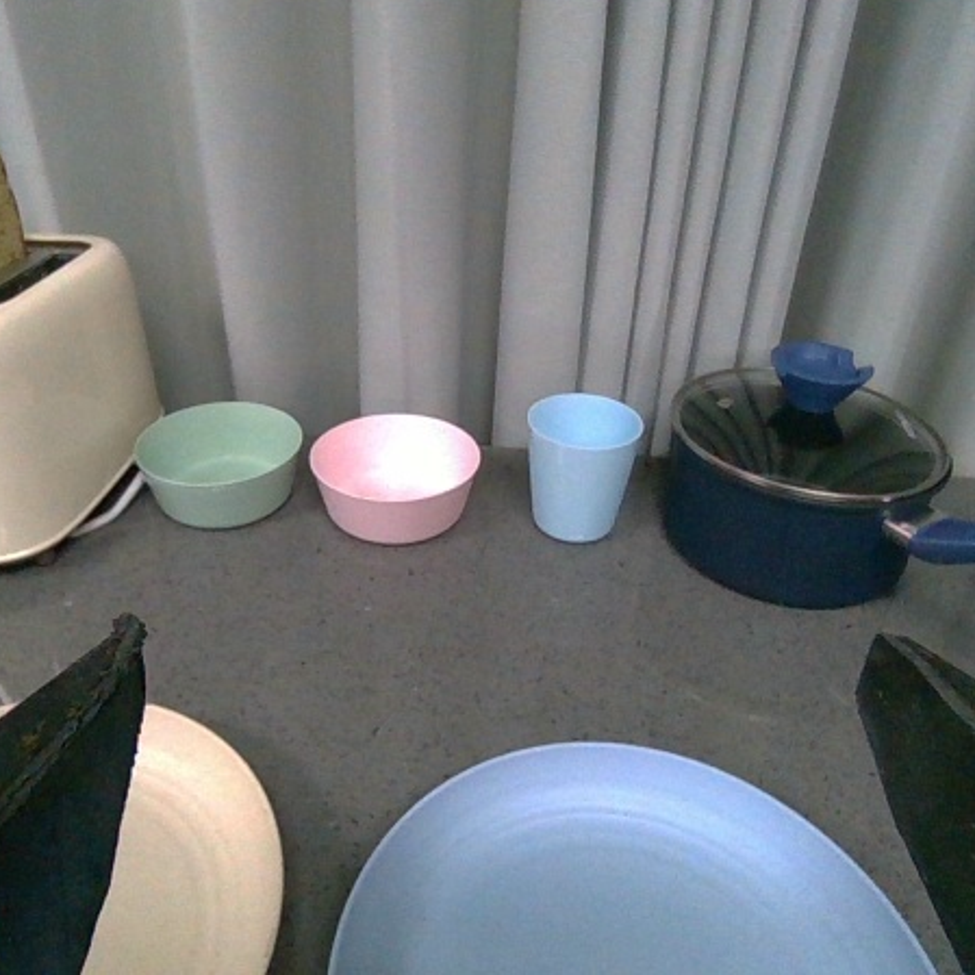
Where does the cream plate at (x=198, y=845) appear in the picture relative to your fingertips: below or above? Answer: Below.
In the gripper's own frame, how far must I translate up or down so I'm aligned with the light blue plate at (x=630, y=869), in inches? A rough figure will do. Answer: Down: 11 inches.
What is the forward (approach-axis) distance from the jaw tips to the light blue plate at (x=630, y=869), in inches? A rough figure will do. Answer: ~6 inches.
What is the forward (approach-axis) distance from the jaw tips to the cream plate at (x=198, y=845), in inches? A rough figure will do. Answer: ~6 inches.
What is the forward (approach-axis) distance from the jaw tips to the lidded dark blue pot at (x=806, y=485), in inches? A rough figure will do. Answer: ~13 inches.
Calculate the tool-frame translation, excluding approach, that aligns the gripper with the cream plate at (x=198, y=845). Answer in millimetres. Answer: Left: 104 millimetres and down: 254 millimetres.
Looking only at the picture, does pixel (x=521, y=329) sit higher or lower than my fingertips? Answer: Higher.
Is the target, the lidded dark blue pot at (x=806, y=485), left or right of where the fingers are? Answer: Right.
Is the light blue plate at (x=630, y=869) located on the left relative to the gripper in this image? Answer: No.
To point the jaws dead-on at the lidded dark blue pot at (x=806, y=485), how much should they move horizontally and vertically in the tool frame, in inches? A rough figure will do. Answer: Right: 8 inches and down: 7 inches.
